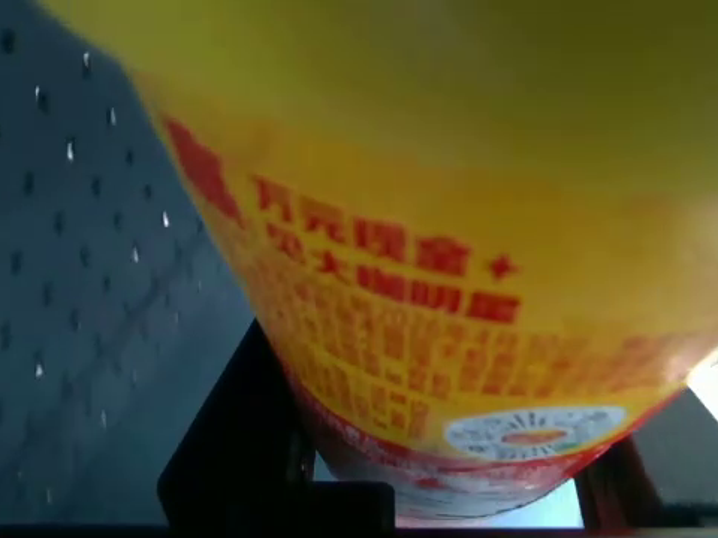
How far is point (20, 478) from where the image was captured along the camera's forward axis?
25.1cm

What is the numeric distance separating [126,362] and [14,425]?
6.9 cm

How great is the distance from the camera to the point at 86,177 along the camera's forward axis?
238mm

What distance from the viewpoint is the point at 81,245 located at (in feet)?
0.810

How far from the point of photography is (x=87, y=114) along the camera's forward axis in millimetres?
230

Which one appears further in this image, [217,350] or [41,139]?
[217,350]

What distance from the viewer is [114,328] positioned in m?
0.283

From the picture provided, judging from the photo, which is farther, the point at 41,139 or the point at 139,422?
the point at 139,422

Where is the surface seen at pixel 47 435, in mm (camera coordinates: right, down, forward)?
(-159, 86, 259)

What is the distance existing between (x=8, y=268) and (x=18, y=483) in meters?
0.115

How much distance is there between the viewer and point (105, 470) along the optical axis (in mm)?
287

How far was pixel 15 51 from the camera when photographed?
0.636 feet

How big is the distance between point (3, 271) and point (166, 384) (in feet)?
0.430

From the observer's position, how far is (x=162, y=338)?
328 millimetres

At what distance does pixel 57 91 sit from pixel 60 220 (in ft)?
0.183

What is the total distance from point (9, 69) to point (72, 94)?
0.028 m

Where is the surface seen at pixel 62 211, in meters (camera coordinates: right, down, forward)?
(-0.134, -0.026, 0.231)

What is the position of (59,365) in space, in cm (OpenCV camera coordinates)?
(-15.0, 4.9, 25.4)

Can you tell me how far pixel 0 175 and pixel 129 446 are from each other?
17.0cm

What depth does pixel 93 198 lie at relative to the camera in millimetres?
246
